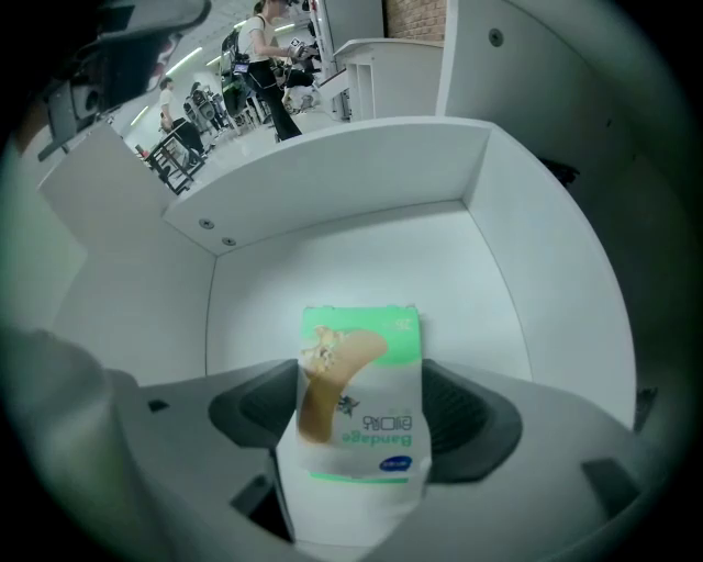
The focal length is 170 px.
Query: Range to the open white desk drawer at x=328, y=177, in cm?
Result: 11.4 cm
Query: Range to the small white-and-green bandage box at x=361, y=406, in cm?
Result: 7.6 cm
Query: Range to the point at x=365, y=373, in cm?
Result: 8.2 cm
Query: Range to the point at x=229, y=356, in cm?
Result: 12.5 cm
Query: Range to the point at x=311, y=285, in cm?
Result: 13.8 cm
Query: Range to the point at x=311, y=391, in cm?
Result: 8.0 cm
